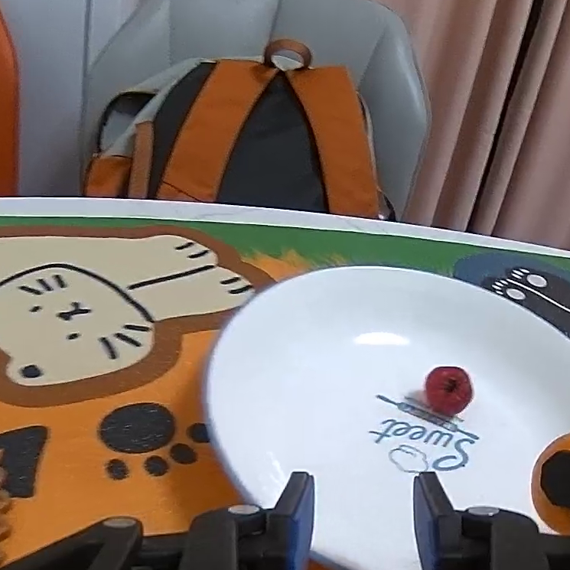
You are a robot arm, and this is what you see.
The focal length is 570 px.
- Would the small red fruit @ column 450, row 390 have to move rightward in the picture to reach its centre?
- no
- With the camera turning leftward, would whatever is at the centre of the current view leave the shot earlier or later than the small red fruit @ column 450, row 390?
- later
